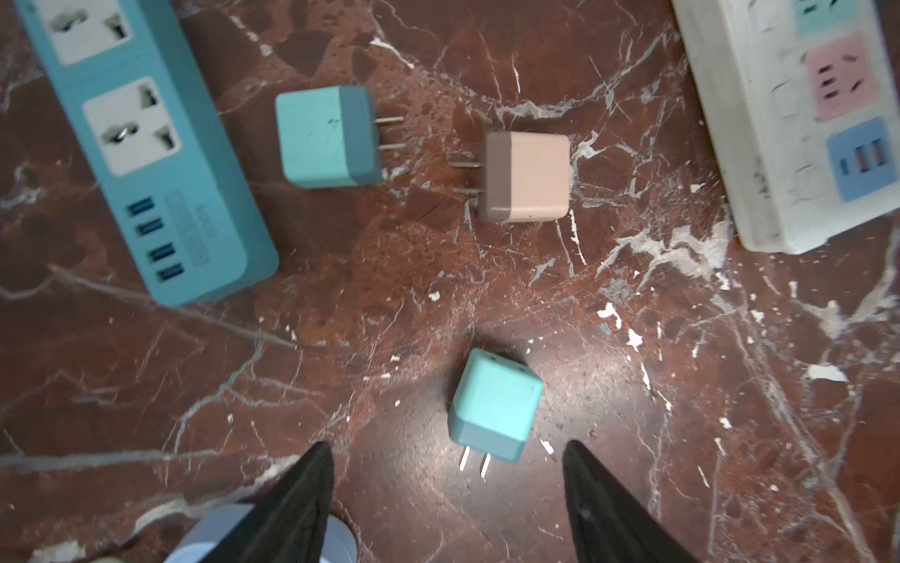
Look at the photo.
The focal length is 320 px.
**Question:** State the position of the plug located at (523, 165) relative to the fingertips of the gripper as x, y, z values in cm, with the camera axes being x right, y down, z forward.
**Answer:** (3.9, -10.6, 6.7)

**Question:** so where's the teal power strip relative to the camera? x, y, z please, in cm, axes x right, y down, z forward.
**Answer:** (-15.3, -9.9, 14.5)

